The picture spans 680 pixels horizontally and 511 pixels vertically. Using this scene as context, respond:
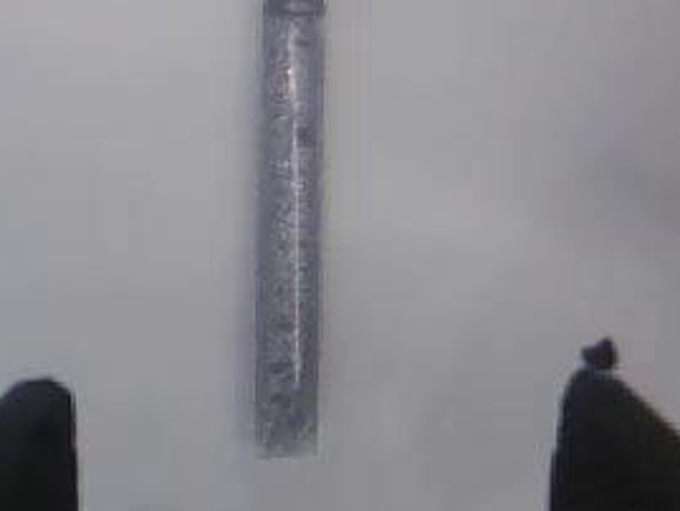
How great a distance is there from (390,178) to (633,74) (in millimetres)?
61

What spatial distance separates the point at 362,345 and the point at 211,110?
63 mm

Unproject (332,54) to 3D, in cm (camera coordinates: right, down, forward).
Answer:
(-0.2, -4.5, 27.7)

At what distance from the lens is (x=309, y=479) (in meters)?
0.29

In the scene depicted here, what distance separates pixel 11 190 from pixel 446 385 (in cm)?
10.7

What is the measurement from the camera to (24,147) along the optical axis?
0.885ft

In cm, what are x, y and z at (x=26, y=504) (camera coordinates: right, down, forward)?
(-2.5, 2.0, 10.1)

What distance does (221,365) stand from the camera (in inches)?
11.06

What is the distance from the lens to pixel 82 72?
27.0 cm

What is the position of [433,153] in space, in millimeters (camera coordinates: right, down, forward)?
(21, -23, 282)

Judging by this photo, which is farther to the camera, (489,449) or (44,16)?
(489,449)

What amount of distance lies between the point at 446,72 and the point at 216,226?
2.47 inches

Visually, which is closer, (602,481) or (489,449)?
(602,481)

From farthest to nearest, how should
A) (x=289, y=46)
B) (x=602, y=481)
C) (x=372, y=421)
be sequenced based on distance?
1. (x=372, y=421)
2. (x=289, y=46)
3. (x=602, y=481)

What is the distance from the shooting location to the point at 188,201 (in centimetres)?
27.6

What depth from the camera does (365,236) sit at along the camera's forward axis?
11.11 inches

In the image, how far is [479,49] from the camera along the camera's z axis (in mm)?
281

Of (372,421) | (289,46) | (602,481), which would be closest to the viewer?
(602,481)

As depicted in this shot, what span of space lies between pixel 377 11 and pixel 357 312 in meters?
0.07

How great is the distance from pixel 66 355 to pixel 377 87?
0.09 m

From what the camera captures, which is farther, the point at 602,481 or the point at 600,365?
the point at 600,365

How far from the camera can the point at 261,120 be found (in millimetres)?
272

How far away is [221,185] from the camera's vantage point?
0.28 meters
